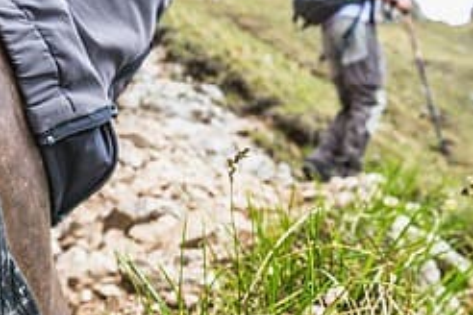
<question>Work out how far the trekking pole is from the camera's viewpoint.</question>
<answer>Around 14.2 feet</answer>
